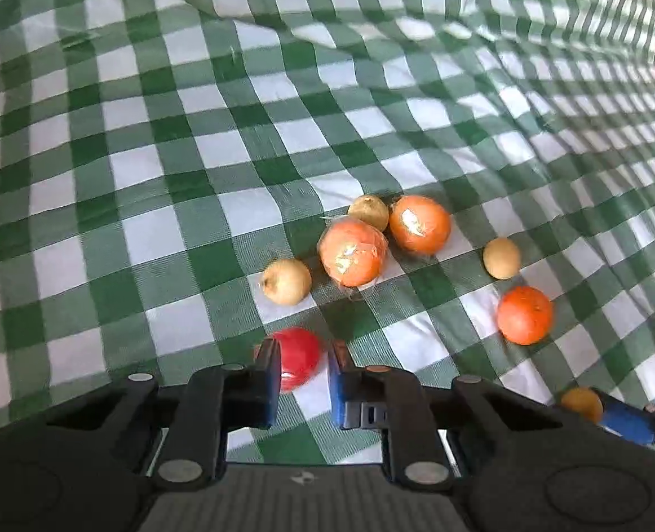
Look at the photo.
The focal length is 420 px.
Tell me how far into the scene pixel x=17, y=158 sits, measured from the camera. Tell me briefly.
The camera is separated from pixel x=17, y=158 by 0.232 meters.
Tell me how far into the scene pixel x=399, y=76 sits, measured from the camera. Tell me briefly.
The camera is separated from pixel x=399, y=76 by 0.349 meters.
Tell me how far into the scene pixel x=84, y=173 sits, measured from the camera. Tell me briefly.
The camera is separated from pixel x=84, y=173 by 0.238 meters.
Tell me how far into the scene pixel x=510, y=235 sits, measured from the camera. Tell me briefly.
The camera is separated from pixel x=510, y=235 by 0.290 meters.
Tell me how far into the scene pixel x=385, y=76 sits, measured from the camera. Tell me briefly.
The camera is separated from pixel x=385, y=76 by 0.344 meters.
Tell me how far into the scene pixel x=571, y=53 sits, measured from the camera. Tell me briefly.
The camera is separated from pixel x=571, y=53 by 0.472 meters.
